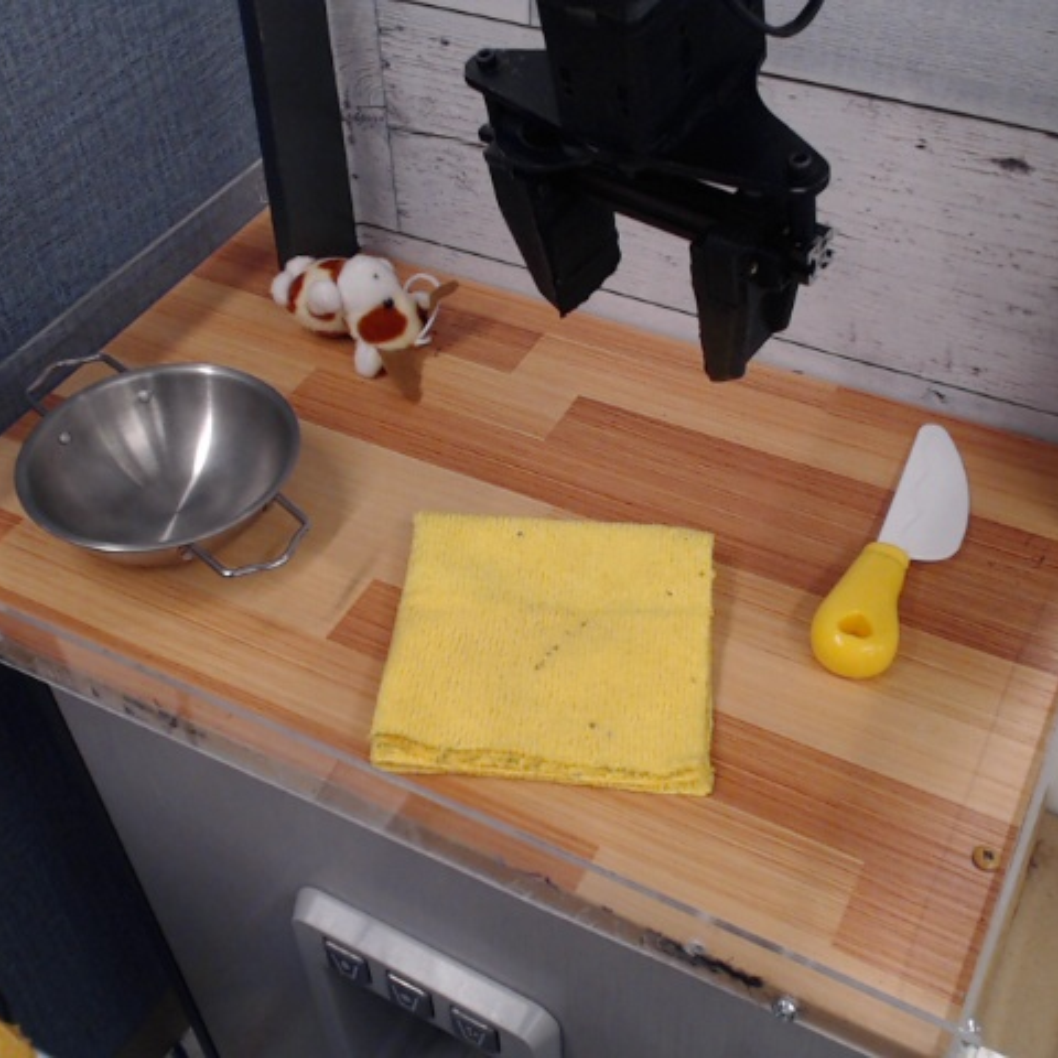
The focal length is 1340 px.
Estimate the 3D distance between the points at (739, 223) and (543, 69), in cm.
6.8
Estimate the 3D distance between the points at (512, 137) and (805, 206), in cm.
8.4
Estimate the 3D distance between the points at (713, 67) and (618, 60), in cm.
3.0
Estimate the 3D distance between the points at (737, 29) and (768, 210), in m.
0.043
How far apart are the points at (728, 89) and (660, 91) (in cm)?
2.6
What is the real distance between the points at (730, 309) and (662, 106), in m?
0.049
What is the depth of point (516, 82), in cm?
32.7
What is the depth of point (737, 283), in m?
0.306
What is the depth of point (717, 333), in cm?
32.6
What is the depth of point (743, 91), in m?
0.309
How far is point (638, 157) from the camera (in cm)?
30.2
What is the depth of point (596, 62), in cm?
28.9
